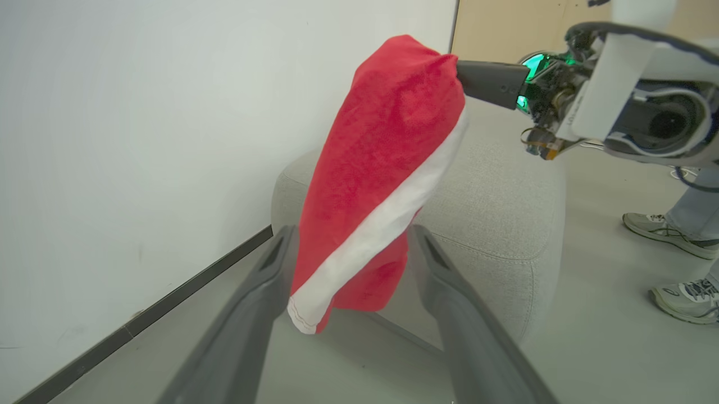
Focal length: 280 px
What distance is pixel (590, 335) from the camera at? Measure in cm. 60.4 cm.
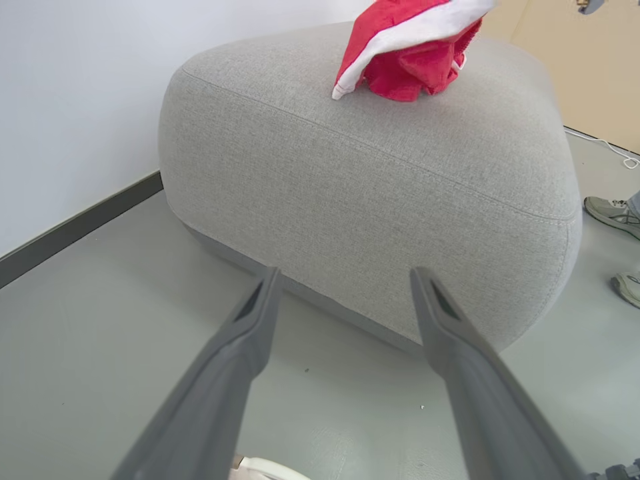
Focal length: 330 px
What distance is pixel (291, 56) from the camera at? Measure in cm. 40.1 cm.
